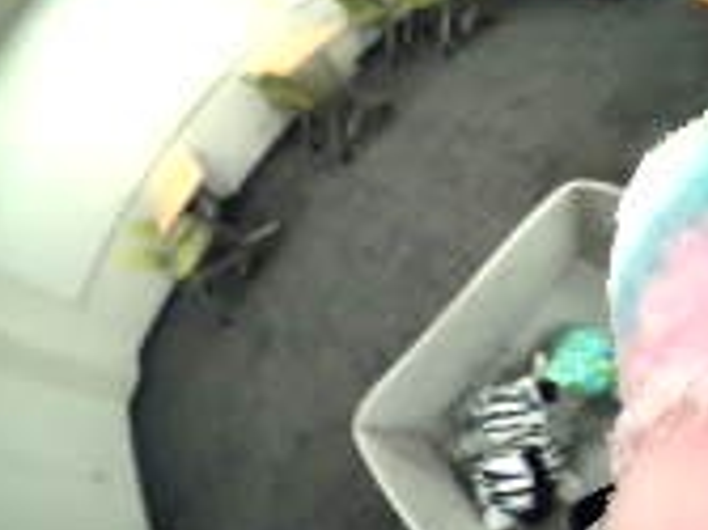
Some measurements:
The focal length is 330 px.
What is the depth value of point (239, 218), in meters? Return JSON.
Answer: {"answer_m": 2.521}
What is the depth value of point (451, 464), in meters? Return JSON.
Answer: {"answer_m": 0.364}
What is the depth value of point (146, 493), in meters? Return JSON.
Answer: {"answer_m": 1.842}
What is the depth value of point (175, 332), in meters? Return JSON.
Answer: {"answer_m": 2.378}
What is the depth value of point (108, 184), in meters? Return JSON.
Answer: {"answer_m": 1.976}
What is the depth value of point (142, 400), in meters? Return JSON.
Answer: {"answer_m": 2.314}
